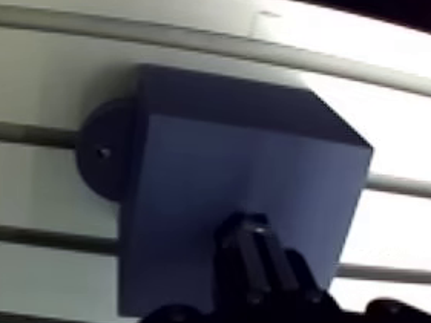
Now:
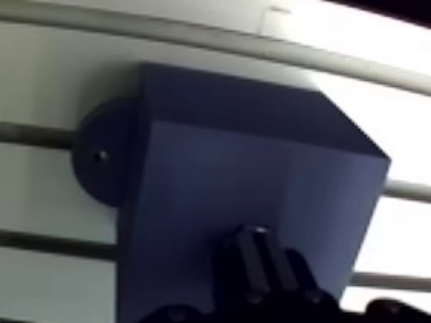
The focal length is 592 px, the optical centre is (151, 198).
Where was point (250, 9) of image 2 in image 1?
[243, 14]
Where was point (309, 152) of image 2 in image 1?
[297, 145]
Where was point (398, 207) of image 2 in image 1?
[384, 200]
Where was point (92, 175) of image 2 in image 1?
[95, 172]
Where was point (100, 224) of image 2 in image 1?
[103, 219]
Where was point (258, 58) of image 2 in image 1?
[251, 60]
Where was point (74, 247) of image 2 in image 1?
[78, 242]
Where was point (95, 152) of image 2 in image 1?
[98, 149]
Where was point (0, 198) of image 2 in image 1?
[8, 196]
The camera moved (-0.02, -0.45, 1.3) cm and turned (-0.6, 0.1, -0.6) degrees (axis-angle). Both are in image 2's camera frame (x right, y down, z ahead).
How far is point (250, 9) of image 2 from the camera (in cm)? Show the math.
Same point in image 1: (243, 14)
Lens distortion: too large to triangulate
Depth by eye ≈ 21.5 cm
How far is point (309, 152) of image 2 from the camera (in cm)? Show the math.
Same point in image 1: (297, 145)
Lens distortion: too large to triangulate
Depth by eye ≈ 16.7 cm
